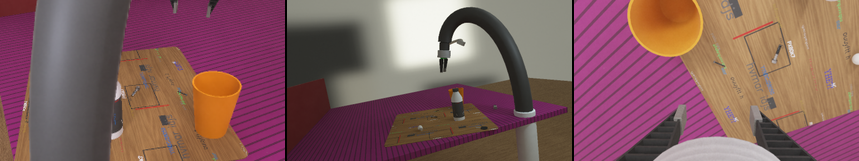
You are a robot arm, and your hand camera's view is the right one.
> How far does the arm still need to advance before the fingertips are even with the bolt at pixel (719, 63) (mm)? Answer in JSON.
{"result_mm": 232}
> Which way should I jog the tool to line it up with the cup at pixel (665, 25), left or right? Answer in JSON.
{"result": "left"}
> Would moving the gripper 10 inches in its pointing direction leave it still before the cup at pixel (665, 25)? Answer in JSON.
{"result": false}
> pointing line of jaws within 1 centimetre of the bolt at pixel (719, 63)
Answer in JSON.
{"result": false}
